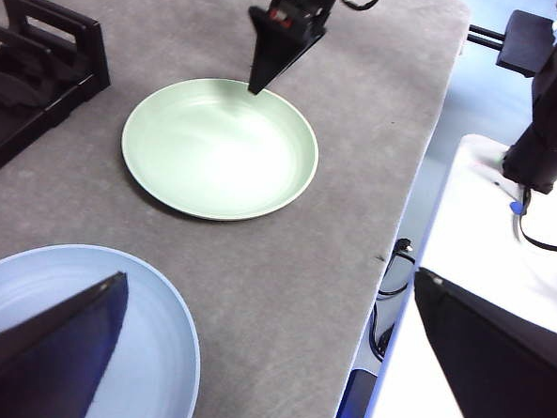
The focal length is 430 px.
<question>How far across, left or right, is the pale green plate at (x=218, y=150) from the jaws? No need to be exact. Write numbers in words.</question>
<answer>Left: six centimetres.</answer>
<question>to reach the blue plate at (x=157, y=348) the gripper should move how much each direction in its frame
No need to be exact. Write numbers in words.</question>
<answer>Left: nine centimetres, then down: fifteen centimetres, then forward: fifteen centimetres.</answer>
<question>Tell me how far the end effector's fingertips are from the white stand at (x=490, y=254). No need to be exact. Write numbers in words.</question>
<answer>Thirty-eight centimetres.</answer>
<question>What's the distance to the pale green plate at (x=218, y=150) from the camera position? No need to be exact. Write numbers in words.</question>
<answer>Forty-six centimetres.</answer>
